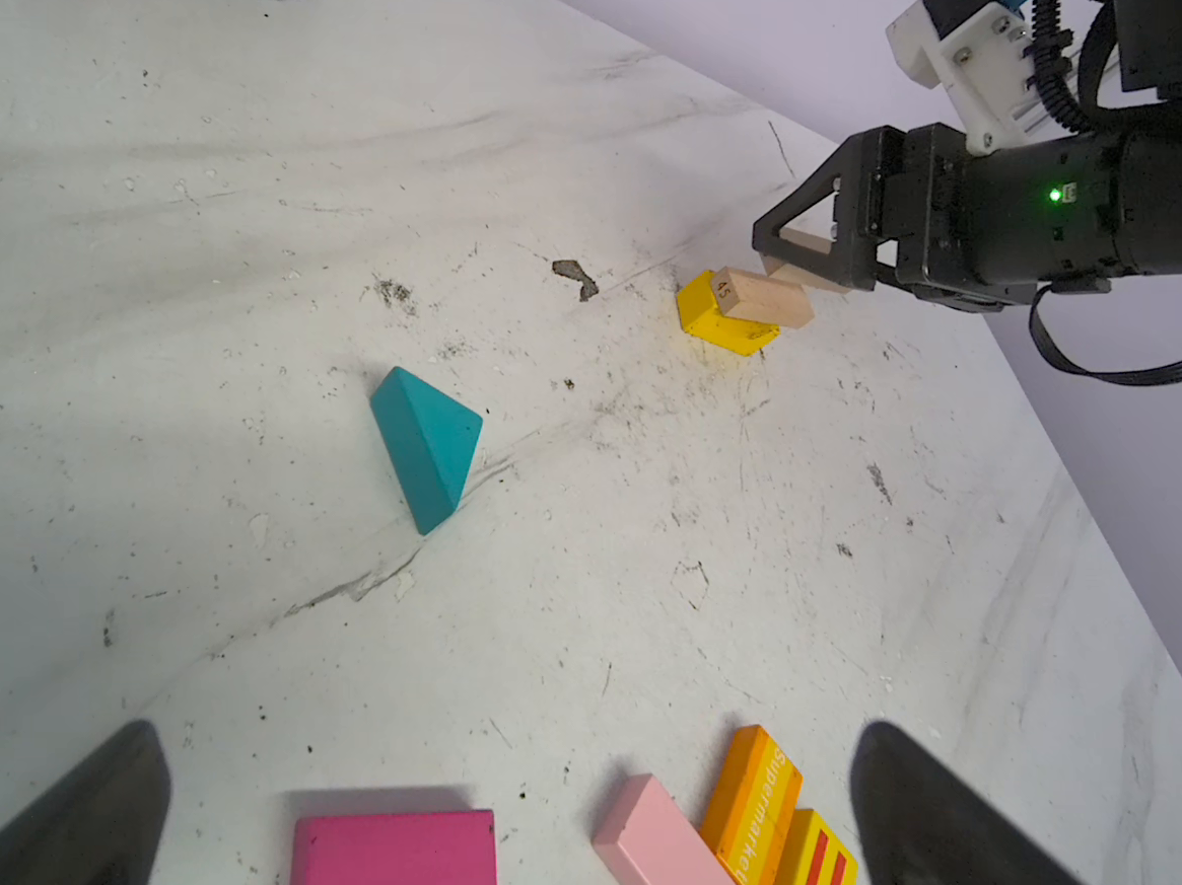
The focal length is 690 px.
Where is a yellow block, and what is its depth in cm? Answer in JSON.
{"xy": [760, 782], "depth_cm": 28.1}
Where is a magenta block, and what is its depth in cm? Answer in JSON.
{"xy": [388, 875], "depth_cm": 19.8}
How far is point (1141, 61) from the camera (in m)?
0.240
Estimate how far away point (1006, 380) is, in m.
0.690
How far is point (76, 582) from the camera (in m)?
0.205
